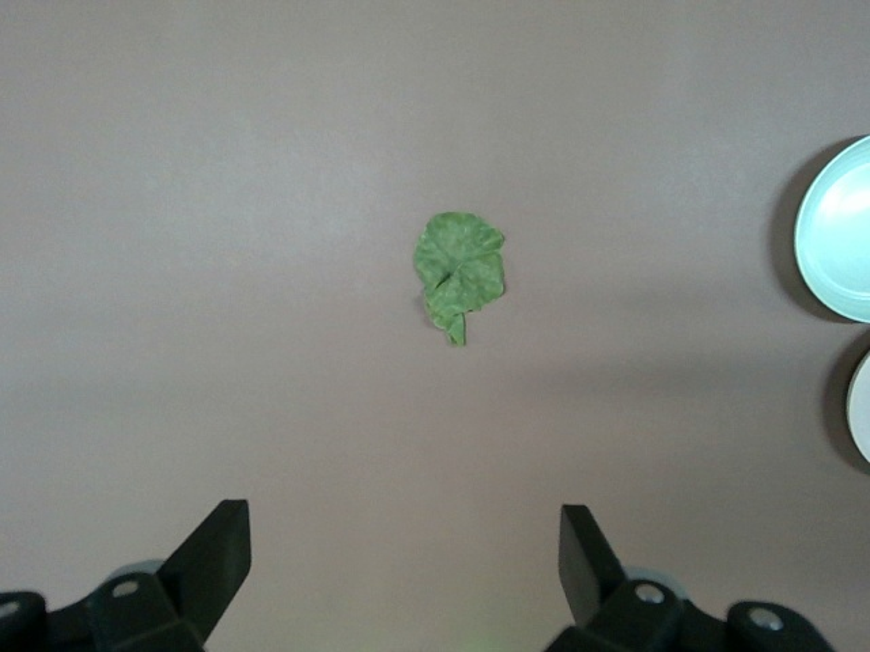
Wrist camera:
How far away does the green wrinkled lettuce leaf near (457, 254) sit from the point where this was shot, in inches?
Close to 23.0 inches.

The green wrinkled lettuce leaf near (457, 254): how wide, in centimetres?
About 9.2 centimetres across.

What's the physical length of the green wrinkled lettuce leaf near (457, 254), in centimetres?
Roughly 14.7 centimetres at its longest.

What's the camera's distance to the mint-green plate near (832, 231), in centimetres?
Somewhere near 55.3 centimetres.

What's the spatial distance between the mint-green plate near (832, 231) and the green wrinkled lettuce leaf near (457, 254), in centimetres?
Around 39.8 centimetres.

